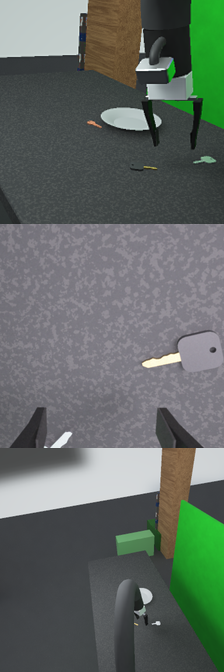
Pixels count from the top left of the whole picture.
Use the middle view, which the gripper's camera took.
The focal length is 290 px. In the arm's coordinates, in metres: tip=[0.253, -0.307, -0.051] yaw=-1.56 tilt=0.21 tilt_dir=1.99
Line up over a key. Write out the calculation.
Key: at (193, 353)
Where the gripper would land: (110, 380)
Gap right in the image ≈ 0.052 m
Gap up in the image ≈ 0.027 m
Image right, in the arm's axes = (cos(yaw), sin(yaw)) = (cos(-1.56), sin(-1.56)) = (0.011, -1.000)
Image up, in the arm's axes = (-sin(yaw), cos(yaw)) = (1.000, 0.011)
Move = gap right × image right + gap up × image up = 0.052 × (0.011, -1.000) + 0.027 × (1.000, 0.011) = (0.028, -0.052) m
Goal = tip + move = (0.253, -0.307) + (0.028, -0.052) = (0.281, -0.359) m
Length of the move = √(0.028² + (-0.052)²) = 0.059 m
Lined up before moving (within 0.02 m)? 0.059 ≥ 0.02, so no
